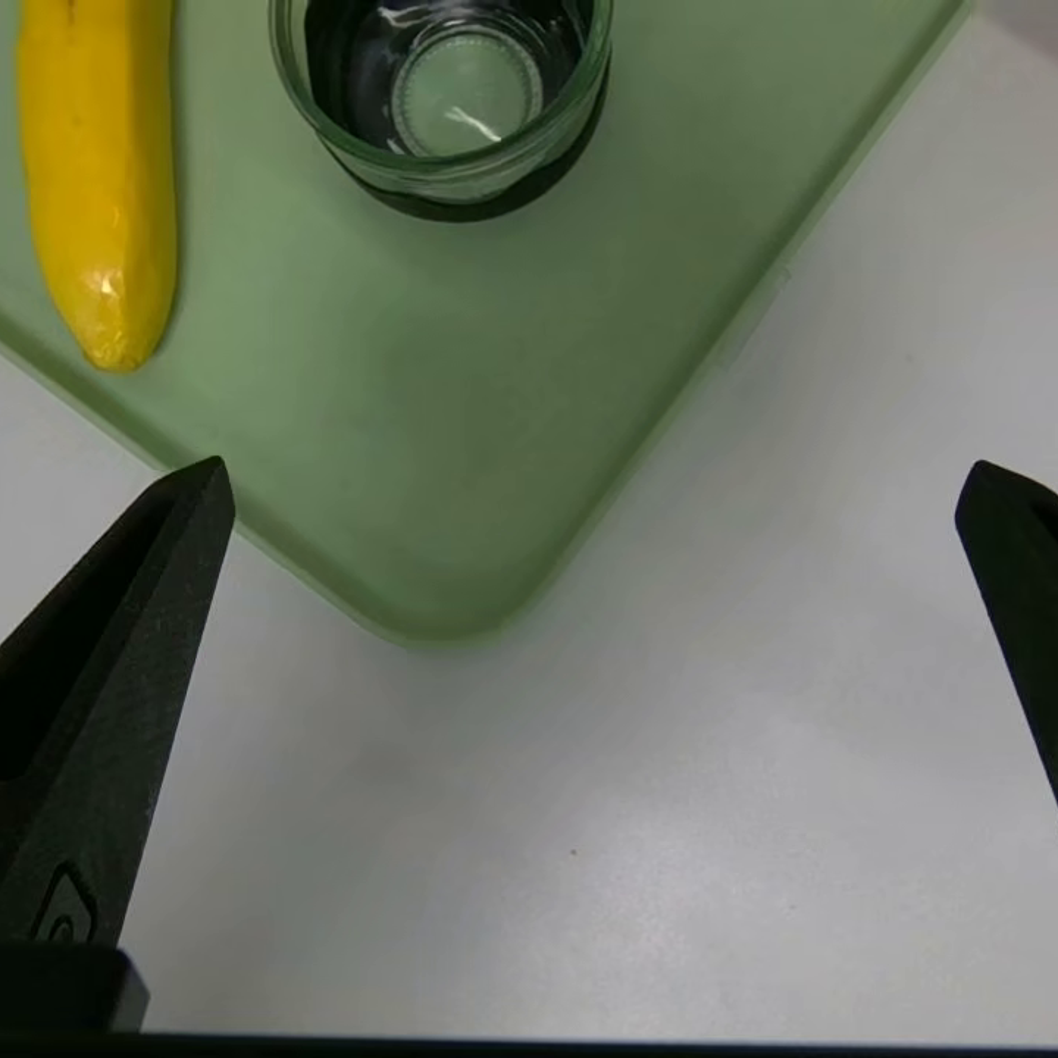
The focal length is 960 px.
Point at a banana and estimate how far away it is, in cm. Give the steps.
Location: (97, 177)
Opposite edges: (26, 187), (176, 184)
Size in pixels = √((176 − 26)² + (187 − 184)²) = 150 px
Real size ≈ 3.6 cm
Distance = focal length × real size ÷ size in pixels = 960 × 3.6 ÷ 150 = 23.0 cm
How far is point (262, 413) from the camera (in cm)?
26.5
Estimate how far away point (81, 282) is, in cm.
23.9
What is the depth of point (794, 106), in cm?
25.4
